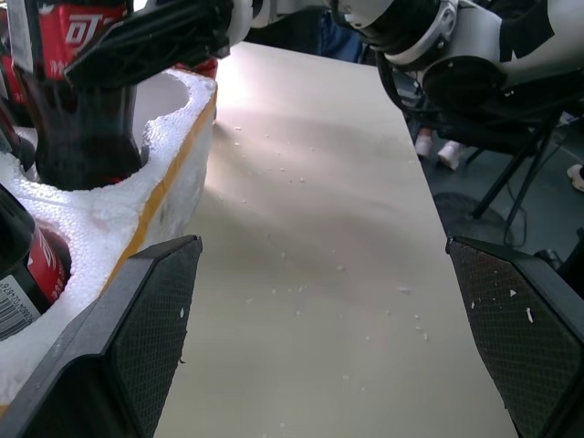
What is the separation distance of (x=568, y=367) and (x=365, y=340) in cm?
19.1

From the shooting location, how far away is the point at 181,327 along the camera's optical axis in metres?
0.086

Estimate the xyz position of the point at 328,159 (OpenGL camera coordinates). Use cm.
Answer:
(3.8, 6.7, -39.2)

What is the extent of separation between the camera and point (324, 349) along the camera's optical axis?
233 mm

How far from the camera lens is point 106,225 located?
15.0 centimetres

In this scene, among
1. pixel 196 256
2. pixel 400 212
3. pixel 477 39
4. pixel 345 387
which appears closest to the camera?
pixel 196 256

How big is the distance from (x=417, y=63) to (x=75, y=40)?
23.5 centimetres

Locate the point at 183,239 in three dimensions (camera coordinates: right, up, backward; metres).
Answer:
(-0.029, -0.005, -0.096)

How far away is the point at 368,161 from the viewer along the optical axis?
1.334 ft

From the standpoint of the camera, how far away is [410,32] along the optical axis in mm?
259

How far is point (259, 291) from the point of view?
253 millimetres

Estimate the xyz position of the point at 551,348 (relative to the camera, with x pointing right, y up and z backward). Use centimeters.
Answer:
(4.5, -2.2, -6.2)

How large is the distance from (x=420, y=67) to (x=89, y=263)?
0.890 feet

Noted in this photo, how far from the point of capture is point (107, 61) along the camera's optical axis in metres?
0.158

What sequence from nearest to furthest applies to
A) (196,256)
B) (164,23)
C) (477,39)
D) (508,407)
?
(508,407)
(196,256)
(164,23)
(477,39)

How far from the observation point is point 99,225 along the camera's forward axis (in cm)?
14.9

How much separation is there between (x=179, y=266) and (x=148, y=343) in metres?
0.022

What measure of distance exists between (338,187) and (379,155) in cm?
9.4

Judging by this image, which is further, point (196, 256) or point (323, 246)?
point (323, 246)

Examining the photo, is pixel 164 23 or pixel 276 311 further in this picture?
pixel 276 311

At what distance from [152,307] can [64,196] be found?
0.115 m

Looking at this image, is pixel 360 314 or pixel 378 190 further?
pixel 378 190

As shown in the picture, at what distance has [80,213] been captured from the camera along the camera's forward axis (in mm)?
151
